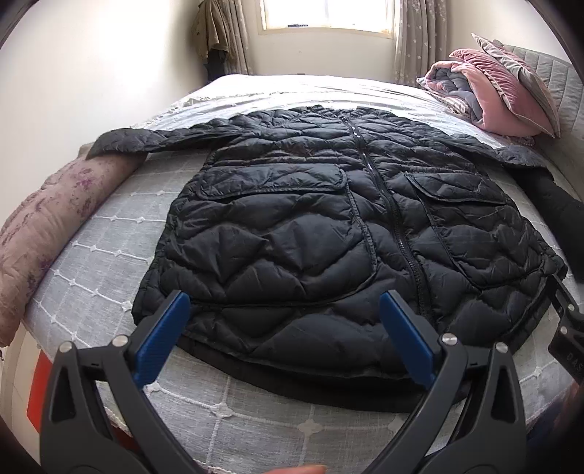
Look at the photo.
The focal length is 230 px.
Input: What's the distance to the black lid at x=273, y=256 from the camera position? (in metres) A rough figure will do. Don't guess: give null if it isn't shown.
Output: null
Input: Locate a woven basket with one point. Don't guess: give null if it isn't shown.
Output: null
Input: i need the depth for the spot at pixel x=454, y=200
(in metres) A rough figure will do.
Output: 0.24 meters
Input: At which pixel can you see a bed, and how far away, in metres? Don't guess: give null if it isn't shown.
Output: x=110, y=233, 0.30 meters
